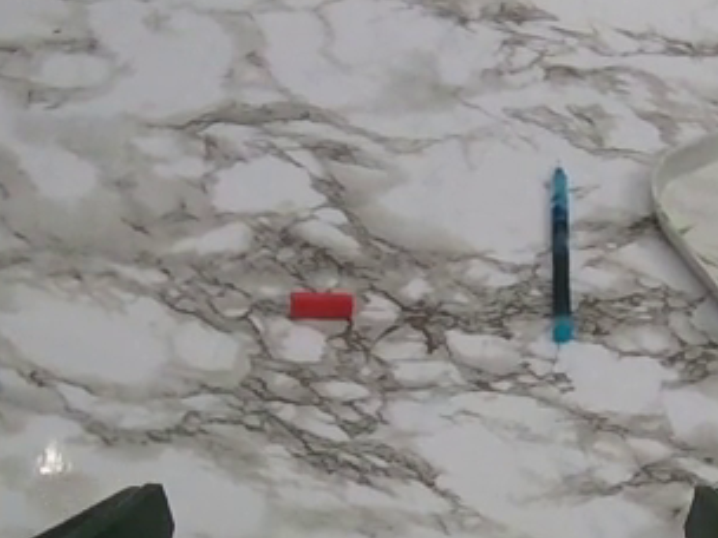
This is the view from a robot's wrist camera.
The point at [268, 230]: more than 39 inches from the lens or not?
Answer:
no
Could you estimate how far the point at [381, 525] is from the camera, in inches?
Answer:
15.8 inches
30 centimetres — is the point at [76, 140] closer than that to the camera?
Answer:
no
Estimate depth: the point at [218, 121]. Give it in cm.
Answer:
53.1 centimetres
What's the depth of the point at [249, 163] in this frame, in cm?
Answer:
51.6 centimetres
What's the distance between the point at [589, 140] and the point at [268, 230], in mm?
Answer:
206 millimetres
